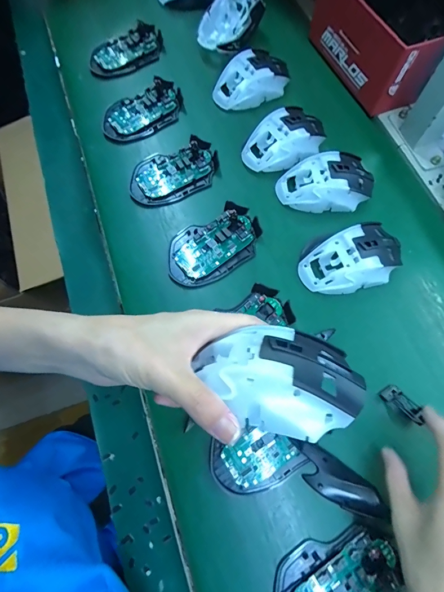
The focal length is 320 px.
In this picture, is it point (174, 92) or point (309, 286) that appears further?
point (174, 92)

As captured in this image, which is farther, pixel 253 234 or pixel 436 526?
pixel 253 234

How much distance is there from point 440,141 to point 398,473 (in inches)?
16.41

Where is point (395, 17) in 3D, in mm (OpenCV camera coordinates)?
(261, -420, 482)

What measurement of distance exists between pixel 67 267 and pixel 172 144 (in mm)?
218

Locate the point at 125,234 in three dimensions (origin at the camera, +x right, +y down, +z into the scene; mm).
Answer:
(-115, -73, 379)

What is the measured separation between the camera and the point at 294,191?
38.0 centimetres

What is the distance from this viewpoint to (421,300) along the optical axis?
353 millimetres

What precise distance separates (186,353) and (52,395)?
3.716ft

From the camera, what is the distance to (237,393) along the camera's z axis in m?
0.18

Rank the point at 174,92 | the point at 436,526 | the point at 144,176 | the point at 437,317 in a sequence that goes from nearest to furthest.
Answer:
1. the point at 436,526
2. the point at 437,317
3. the point at 144,176
4. the point at 174,92

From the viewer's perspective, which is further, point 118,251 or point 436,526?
point 118,251

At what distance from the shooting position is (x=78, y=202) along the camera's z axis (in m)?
0.39

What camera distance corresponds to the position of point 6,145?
0.55 m

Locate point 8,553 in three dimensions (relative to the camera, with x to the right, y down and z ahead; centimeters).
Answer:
(-12.4, 15.0, 18.6)

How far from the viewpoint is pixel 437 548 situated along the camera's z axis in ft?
0.67

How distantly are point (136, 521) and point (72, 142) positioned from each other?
444mm

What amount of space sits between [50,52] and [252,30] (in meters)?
0.30

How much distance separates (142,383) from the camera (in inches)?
7.23

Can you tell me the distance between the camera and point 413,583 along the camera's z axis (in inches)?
8.16

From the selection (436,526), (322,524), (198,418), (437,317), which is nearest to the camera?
(198,418)

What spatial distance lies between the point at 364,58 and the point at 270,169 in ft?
0.63

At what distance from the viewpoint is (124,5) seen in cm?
50.7
